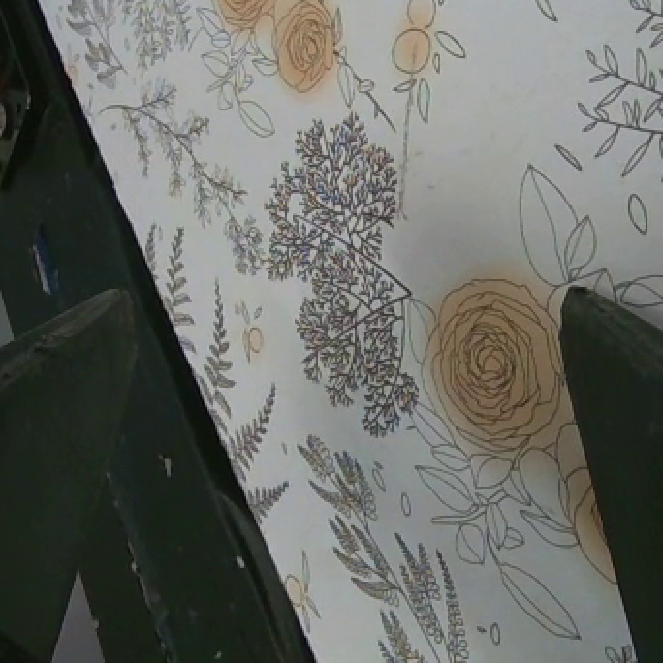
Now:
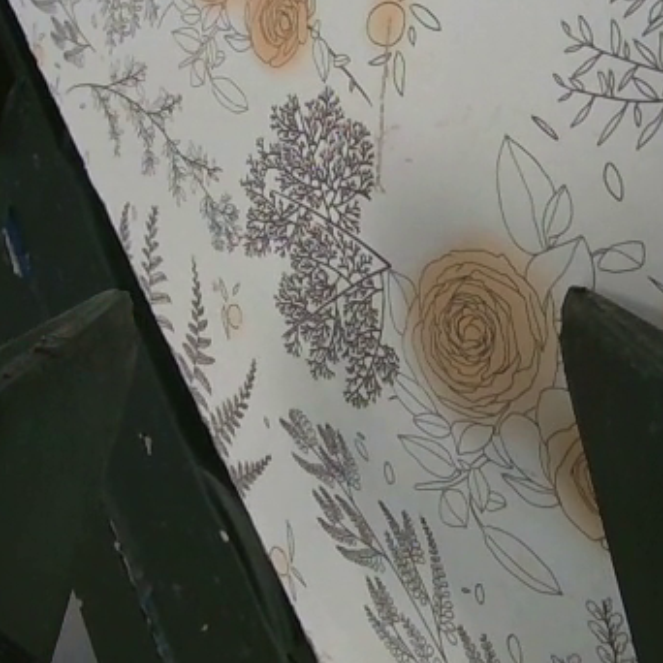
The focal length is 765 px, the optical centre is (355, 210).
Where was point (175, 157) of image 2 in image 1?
[201, 180]
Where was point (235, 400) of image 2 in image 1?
[254, 424]
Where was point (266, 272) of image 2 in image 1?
[288, 296]
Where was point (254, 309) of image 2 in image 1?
[275, 333]
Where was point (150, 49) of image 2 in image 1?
[180, 72]
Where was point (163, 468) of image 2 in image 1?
[182, 490]
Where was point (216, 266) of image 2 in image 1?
[238, 289]
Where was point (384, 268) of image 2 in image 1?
[405, 296]
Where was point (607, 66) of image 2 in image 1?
[633, 97]
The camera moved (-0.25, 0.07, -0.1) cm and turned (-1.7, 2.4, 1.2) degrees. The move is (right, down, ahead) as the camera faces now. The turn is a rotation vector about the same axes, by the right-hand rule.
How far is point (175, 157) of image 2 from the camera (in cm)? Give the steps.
Same point in image 1: (201, 180)
Lens distortion: small
Without the rotation = (201, 180) rotated by (1.7, -2.4, -1.2) degrees = (166, 160)
Shift in x = 166 − 175 = -9 px, too small to triangulate
Depth ≈ 25.8 cm
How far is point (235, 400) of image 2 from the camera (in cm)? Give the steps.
Same point in image 1: (254, 424)
Lens distortion: small
Without the rotation = (254, 424) rotated by (1.7, -2.4, -1.2) degrees = (226, 403)
Shift in x = 226 − 235 = -9 px, too small to triangulate
Depth ≈ 23.7 cm
